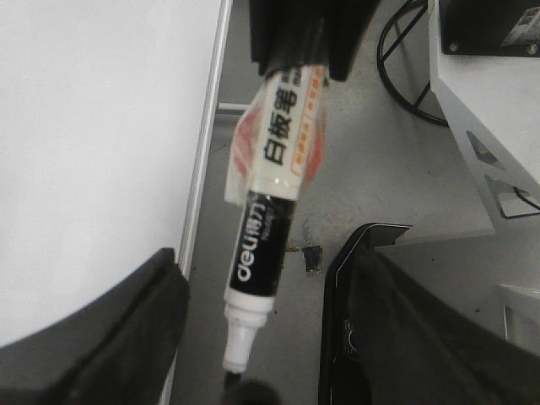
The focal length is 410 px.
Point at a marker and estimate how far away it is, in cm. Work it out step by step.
Position in the image: (291, 105)
Edge pixels: (237, 374), (299, 67)
Size in the image = sqrt((299 - 237)^2 + (374 - 67)^2) = 313 px
Physical size: about 9.0 cm
Distance from the camera = focal length * physical size / size in the image = 410 * 9.0 / 313 = 11.8 cm
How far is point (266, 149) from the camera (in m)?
0.120
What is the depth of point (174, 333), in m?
0.108
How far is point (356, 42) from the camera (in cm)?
11.9
